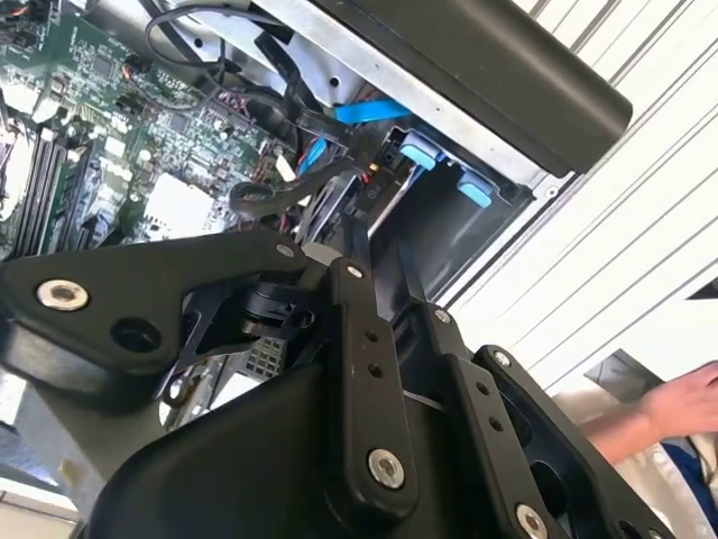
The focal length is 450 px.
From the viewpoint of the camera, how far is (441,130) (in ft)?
0.577

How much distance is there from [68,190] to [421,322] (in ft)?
1.119

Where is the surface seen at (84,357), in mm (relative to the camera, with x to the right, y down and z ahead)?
(-39, 13, 62)

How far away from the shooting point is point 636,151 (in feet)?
1.120

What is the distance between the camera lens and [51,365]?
0.208 feet

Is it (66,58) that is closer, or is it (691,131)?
(66,58)

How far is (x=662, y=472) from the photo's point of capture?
674mm

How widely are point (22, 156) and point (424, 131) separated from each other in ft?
1.083

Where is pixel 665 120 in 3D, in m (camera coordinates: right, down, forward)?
(0.230, -0.110, 0.328)

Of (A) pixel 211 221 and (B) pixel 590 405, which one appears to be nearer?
(A) pixel 211 221

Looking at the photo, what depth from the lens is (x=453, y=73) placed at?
162 mm

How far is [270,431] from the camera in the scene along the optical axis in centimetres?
7.0

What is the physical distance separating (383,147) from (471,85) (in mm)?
48

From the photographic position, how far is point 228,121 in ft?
1.067

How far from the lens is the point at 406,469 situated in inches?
2.63

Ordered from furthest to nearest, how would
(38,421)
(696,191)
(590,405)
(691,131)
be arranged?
(590,405), (696,191), (691,131), (38,421)

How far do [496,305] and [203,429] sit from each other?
1.317 feet
